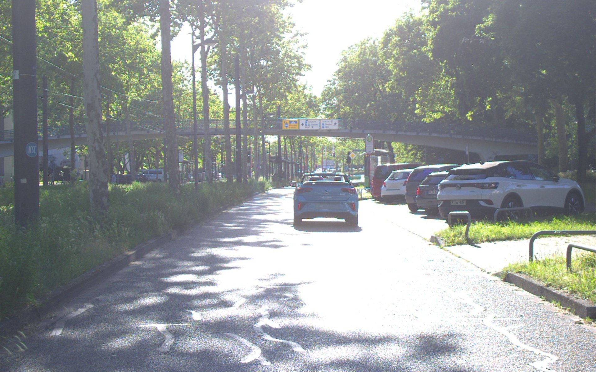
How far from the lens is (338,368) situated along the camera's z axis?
8213 millimetres

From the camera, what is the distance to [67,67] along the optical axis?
6800 cm

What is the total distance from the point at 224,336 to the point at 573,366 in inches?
124

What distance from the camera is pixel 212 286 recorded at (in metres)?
13.8

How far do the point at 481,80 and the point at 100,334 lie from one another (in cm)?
4022

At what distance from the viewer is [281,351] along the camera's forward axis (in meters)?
8.90

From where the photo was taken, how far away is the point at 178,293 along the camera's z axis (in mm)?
12971

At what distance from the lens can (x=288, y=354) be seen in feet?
29.0

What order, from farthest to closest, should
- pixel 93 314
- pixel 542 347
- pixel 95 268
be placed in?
pixel 95 268, pixel 93 314, pixel 542 347

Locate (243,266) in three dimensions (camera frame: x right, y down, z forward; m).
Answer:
(-0.82, 1.31, 16.50)

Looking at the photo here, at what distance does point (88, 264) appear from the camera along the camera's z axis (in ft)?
47.4

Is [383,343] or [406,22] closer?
[383,343]

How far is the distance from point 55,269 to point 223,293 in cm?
217

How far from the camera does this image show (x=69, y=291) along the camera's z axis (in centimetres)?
1184

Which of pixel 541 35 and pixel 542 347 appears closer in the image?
pixel 542 347

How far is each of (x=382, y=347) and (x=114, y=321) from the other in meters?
2.90

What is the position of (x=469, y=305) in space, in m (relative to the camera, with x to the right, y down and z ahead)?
(1.99, 1.40, 12.20)

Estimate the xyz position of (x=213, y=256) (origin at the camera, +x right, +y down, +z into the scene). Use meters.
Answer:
(-1.43, 1.27, 18.35)

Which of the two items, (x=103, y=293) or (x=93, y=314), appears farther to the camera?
(x=103, y=293)

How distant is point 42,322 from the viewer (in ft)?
33.9

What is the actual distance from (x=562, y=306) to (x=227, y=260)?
709 cm

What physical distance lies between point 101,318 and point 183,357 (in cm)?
237

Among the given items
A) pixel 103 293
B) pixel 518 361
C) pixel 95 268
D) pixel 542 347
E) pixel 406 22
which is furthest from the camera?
pixel 406 22
